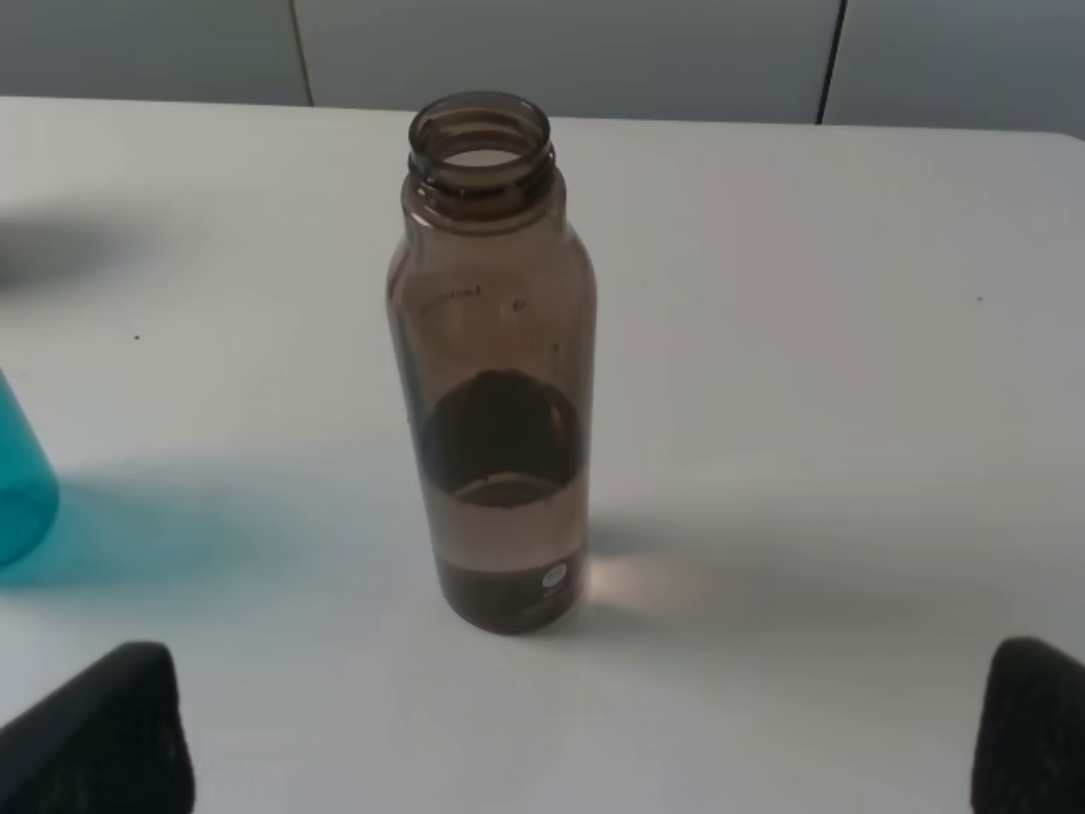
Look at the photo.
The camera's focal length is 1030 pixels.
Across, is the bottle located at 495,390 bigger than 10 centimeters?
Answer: No.
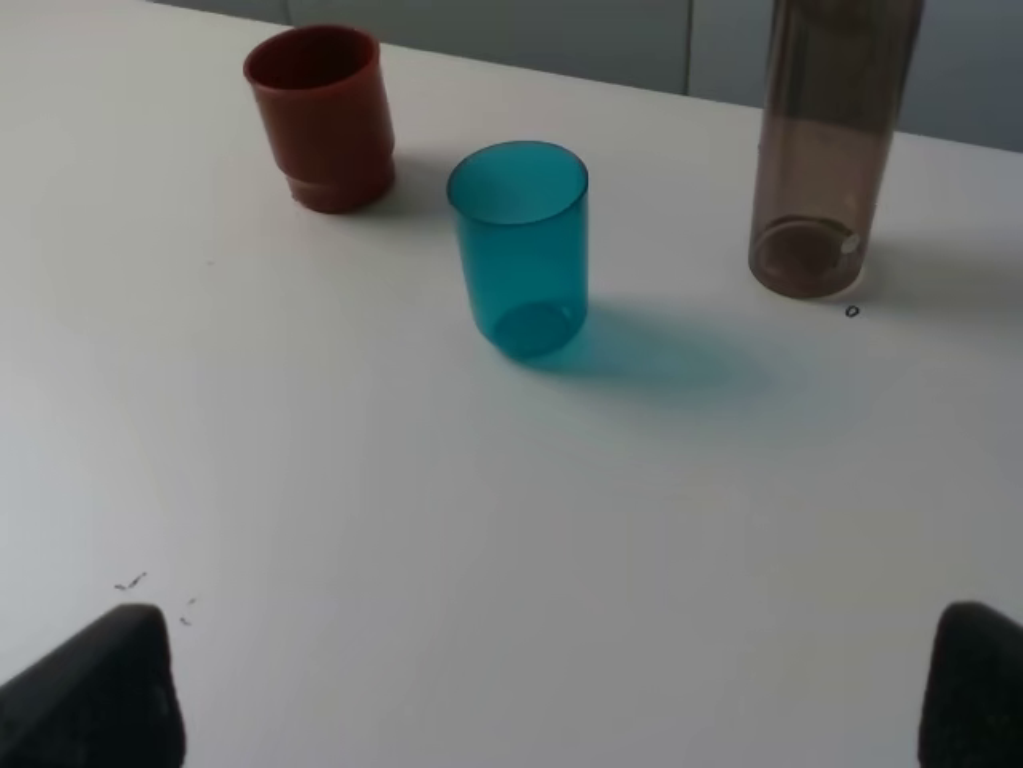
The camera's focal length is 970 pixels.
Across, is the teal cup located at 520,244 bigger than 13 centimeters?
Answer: No.
